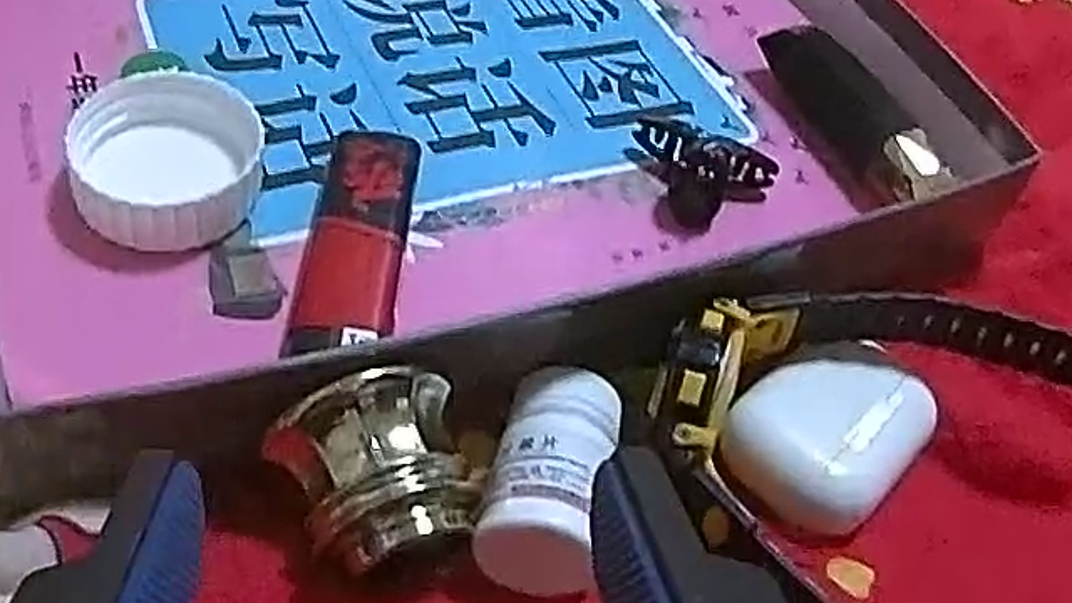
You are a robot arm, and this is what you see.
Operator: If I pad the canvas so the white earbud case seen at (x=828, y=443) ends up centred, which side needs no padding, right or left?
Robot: left
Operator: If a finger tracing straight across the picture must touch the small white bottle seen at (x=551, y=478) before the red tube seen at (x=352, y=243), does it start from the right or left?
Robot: right
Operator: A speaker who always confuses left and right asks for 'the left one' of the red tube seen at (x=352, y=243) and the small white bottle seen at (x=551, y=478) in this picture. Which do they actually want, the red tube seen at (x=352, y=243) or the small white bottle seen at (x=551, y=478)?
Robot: the small white bottle
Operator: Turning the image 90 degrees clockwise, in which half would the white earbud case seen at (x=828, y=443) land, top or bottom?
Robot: bottom
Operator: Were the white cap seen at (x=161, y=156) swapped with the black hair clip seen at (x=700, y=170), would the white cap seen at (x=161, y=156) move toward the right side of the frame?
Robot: yes
